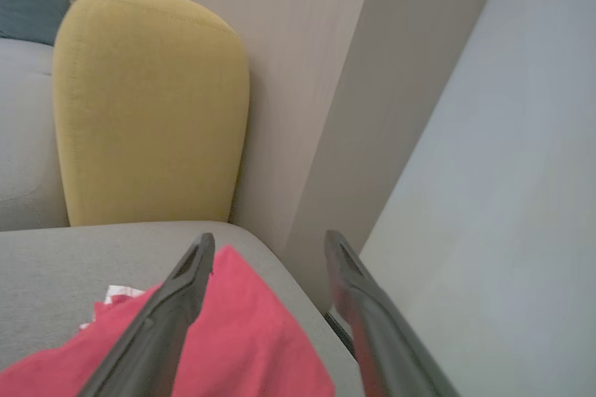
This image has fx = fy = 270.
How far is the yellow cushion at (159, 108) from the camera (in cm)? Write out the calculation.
True size ≈ 29.5 cm
Opposite edges: (54, 112), (247, 105)
Size in the image = √((247 − 54)² + (112 − 105)²) = 193 px
Depth = focal length × true size ÷ size in the image = 270 × 29.5 ÷ 193 = 41.3 cm
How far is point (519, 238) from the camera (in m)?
0.386
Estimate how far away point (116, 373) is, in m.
0.058
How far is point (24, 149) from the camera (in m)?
0.564
